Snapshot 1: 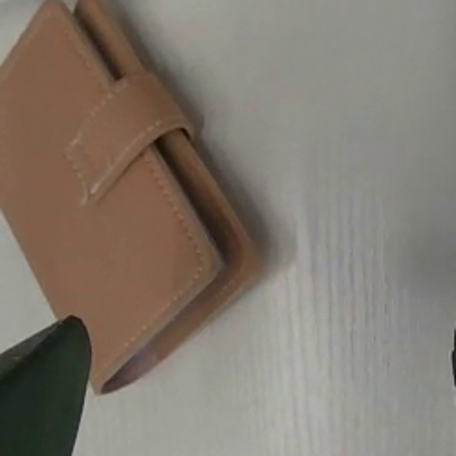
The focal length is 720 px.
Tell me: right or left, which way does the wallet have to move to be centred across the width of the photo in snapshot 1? Right.
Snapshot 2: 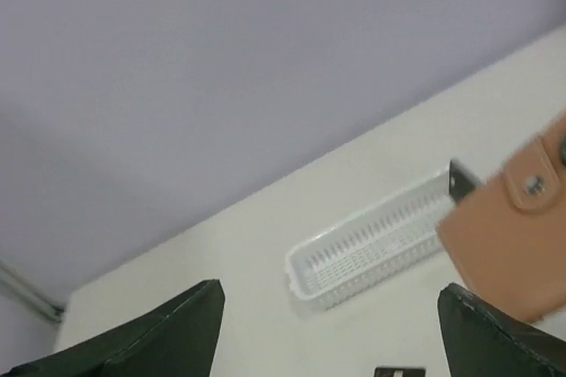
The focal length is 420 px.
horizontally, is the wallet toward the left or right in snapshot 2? Right.
